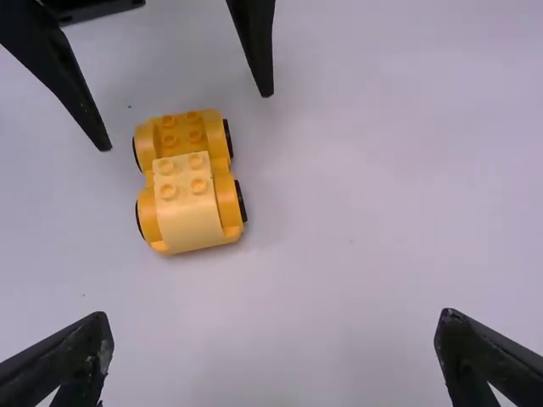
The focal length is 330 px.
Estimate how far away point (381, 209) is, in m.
0.217
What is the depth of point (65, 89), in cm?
15.4
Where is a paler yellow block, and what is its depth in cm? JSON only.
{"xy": [189, 207], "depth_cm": 17.5}
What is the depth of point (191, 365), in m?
0.177
